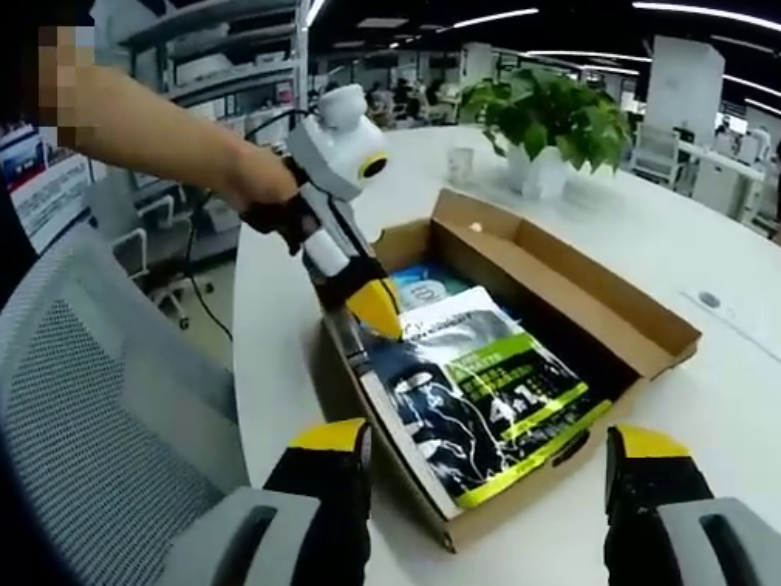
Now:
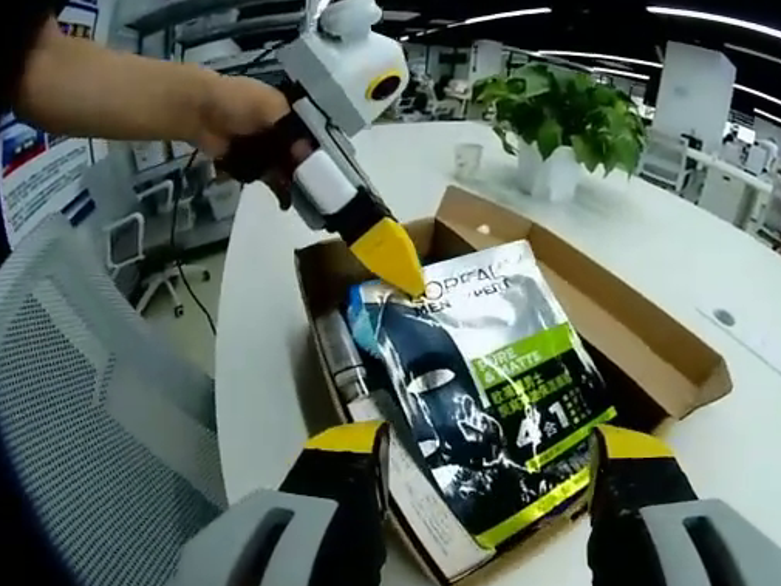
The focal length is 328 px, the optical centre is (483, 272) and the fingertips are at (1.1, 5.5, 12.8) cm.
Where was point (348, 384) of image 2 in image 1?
[359, 364]
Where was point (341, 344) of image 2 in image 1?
[350, 334]
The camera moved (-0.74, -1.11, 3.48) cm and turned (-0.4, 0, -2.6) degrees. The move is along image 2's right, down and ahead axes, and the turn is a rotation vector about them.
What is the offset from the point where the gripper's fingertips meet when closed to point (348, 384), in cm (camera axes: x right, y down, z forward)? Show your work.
Same point in image 1: (359, 364)
Lens distortion: too large to triangulate
Depth by eye ≈ 22.4 cm
Right of the camera ≈ -10.2 cm
Down from the camera ≈ 8.5 cm
Offset = (right, down, depth) − fingertips = (-10.2, 8.5, 22.4) − (1.1, 5.5, 12.8) = (-11.3, 3.0, 9.6) cm
Between the fingers? no
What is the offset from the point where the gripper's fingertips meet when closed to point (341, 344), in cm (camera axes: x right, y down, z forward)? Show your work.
Same point in image 1: (350, 334)
Lens distortion: too large to triangulate
Depth by eye ≈ 25.7 cm
Right of the camera ≈ -12.2 cm
Down from the camera ≈ 6.1 cm
Offset = (right, down, depth) − fingertips = (-12.2, 6.1, 25.7) − (1.1, 5.5, 12.8) = (-13.3, 0.6, 12.9) cm
Between the fingers? no
